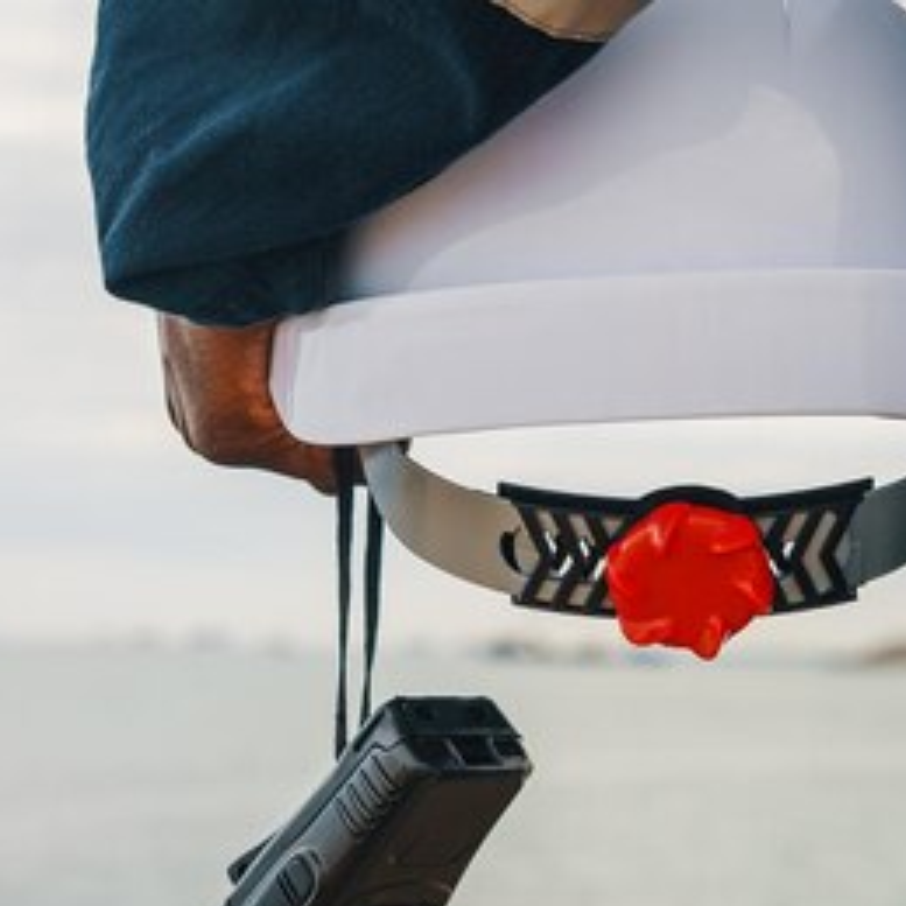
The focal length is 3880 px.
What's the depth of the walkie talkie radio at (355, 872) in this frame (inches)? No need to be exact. 46 inches
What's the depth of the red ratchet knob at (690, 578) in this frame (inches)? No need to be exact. 42 inches
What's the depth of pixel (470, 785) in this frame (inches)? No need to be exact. 45 inches
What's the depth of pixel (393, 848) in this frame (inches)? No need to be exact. 45 inches
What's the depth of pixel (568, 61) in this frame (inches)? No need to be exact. 41 inches
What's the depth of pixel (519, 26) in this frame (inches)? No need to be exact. 41 inches
